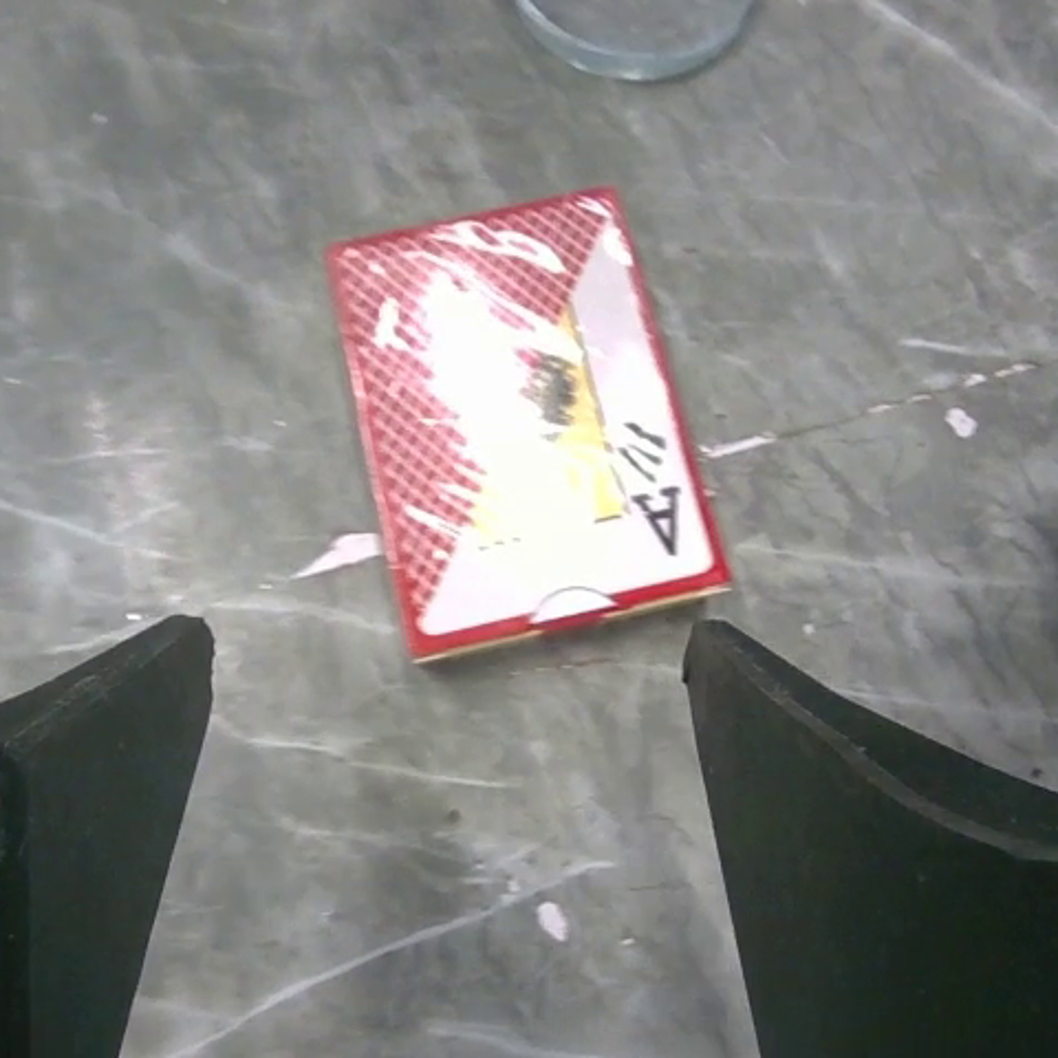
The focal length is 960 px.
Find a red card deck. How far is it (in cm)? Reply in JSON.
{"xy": [525, 424], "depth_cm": 19.5}
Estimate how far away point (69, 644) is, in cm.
20.7
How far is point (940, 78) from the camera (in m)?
0.235
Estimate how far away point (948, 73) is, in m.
0.236
